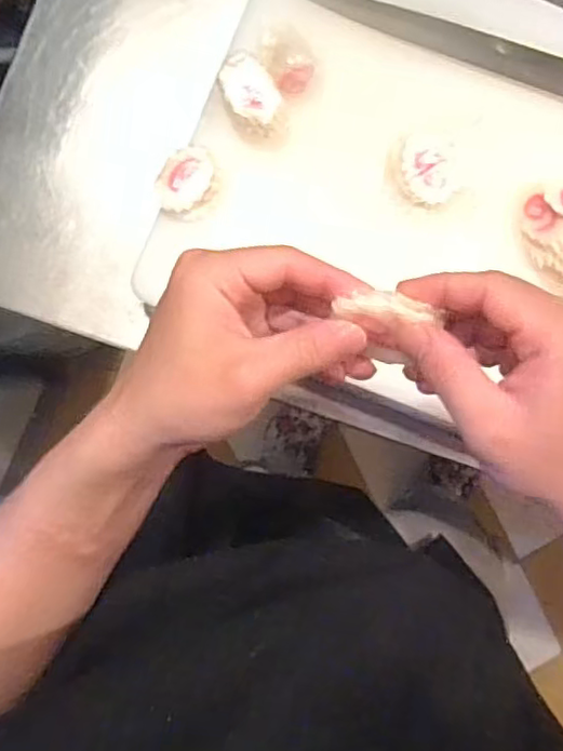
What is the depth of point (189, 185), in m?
0.434
